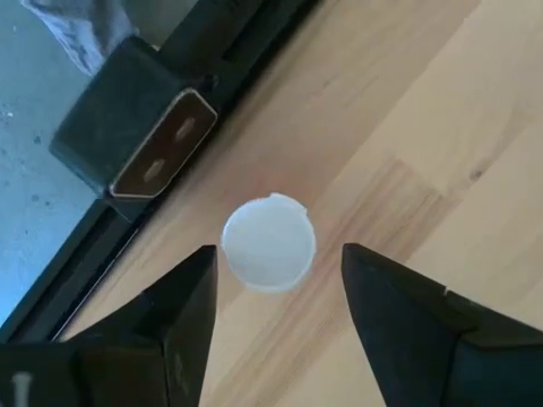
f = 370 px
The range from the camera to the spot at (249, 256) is 4 in.
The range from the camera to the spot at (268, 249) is 4 in.
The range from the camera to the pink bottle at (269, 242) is 4 in.
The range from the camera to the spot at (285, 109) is 6 in.
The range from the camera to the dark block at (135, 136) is 4 in.
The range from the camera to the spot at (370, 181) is 6 in.
